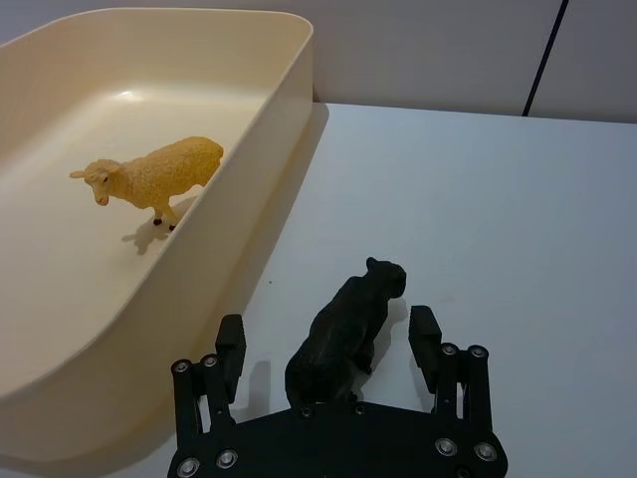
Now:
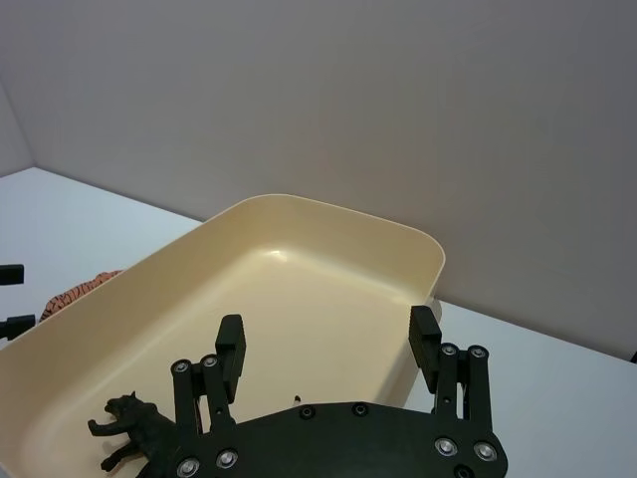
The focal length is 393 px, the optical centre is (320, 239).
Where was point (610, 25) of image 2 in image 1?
out of view
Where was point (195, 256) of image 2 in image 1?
[2, 98]
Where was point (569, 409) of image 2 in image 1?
[465, 165]
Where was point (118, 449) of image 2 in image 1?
out of view
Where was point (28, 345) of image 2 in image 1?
out of view
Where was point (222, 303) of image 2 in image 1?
[65, 155]
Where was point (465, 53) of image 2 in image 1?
out of view
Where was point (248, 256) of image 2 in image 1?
[91, 102]
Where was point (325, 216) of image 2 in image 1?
[169, 25]
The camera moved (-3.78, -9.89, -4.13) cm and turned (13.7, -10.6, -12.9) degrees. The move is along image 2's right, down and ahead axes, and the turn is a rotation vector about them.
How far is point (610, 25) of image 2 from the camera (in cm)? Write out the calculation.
Same point in image 1: out of view, so can't triangulate
Depth by eye ≈ 27.2 cm
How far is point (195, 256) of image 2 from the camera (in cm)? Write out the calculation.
Same point in image 1: (2, 98)
Lens distortion: small
Without the rotation = (2, 98) rotated by (-13.7, 10.6, 12.9) degrees = (145, 158)
Shift in y = 158 - 256 = -98 px
Pixels from centre = 158 - 239 = -81 px
Depth = (focal length * move down - pixels from centre * move ahead) / shift = (393 * (-9.89) - (-81) * (-4.13)) / (-98) = (-3886.77 - 334.53) / (-98) = -4221.3 / (-98) = 43.1 cm
